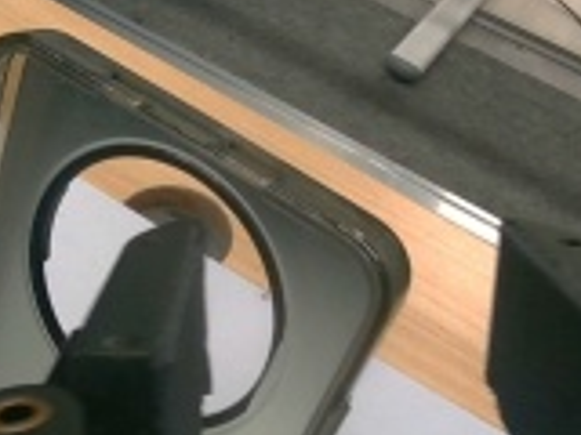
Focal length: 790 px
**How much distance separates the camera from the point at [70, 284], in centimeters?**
roughly 28.1cm

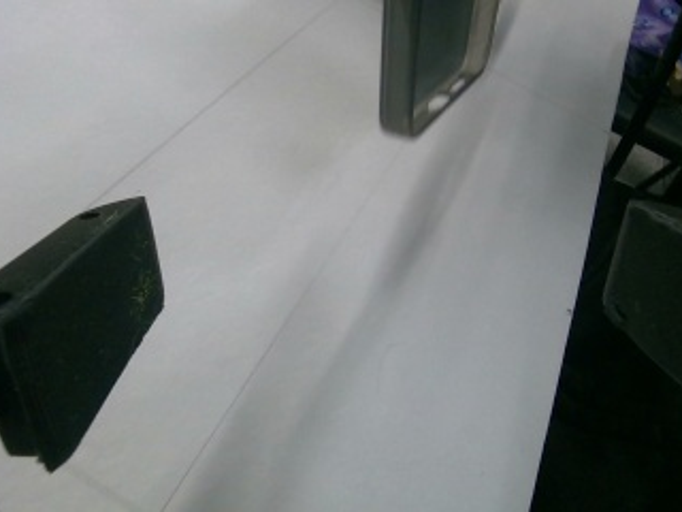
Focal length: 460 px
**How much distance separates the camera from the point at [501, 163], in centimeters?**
roughly 25.5cm

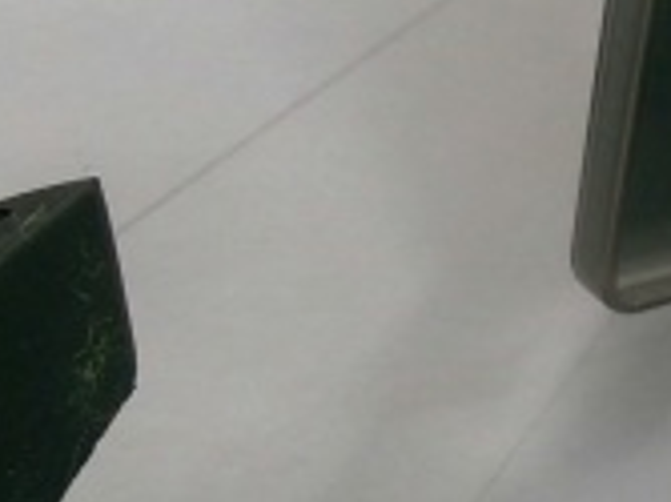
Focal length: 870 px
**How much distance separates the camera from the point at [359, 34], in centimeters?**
roughly 23.9cm

